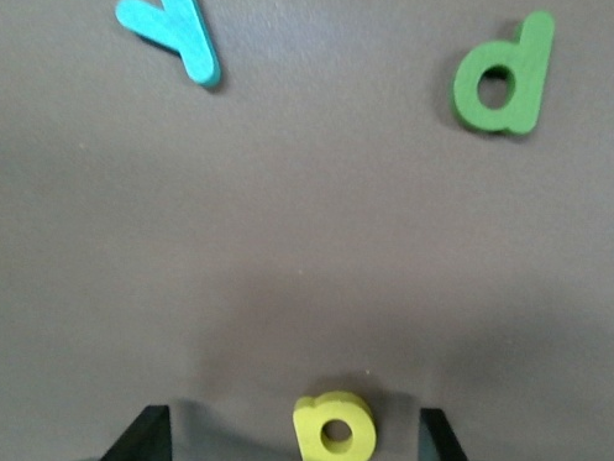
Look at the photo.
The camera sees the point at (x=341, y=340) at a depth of 15.2 cm.
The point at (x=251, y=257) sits 15.2 cm from the camera.
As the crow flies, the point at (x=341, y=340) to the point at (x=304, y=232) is 3.6 cm.
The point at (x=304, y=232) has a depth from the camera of 14.9 cm.
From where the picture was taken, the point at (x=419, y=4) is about 13.8 cm away.
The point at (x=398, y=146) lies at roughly 14.3 cm from the camera.
